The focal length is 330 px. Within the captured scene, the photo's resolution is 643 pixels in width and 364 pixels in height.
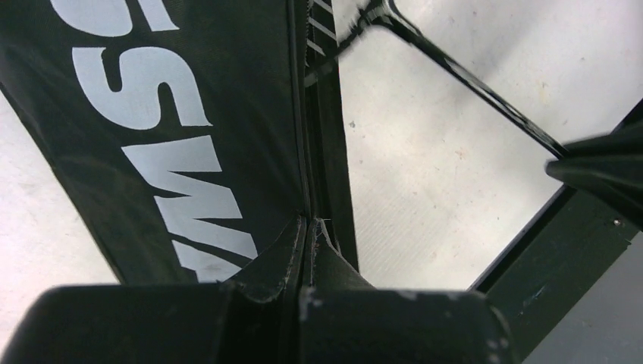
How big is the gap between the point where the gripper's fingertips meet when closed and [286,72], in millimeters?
97

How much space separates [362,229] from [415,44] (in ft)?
0.510

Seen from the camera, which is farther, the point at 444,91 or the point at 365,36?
the point at 444,91

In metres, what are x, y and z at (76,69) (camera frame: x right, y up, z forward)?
(-0.145, 0.070, 0.194)

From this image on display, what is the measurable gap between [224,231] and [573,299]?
431mm

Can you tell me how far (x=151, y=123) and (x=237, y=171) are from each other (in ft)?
0.205

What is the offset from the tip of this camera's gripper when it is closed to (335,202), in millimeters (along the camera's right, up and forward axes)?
(18, 4, 119)

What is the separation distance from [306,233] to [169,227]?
15.6 centimetres

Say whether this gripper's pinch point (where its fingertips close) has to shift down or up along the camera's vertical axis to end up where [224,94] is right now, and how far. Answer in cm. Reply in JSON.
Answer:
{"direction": "up", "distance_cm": 7.4}

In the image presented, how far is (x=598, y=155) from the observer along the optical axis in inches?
6.54

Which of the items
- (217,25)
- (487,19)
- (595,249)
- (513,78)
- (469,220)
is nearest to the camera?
(217,25)

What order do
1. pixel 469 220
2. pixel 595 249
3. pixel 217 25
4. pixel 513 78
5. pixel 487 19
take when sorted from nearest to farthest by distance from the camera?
pixel 217 25 < pixel 487 19 < pixel 513 78 < pixel 469 220 < pixel 595 249

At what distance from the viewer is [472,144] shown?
11.57 inches

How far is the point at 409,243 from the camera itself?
0.305m

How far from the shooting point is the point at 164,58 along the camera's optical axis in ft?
0.654

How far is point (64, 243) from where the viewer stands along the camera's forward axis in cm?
22.1

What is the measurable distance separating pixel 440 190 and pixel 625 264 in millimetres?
315

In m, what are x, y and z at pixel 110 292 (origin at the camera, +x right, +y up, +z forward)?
(-0.022, -0.011, 0.034)

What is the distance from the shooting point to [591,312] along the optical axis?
0.422 metres

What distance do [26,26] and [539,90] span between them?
38.4cm

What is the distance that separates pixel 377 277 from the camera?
30.7 centimetres

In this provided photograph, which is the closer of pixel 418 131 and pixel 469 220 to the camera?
pixel 418 131

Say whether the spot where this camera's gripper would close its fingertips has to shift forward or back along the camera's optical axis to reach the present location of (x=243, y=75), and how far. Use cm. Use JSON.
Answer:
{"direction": "forward", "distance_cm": 5.0}

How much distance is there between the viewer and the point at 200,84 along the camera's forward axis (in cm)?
20.5

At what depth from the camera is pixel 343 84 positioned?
0.801 ft

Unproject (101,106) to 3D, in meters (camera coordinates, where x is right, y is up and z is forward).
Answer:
(-0.136, 0.050, 0.203)

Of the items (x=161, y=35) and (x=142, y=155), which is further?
(x=142, y=155)
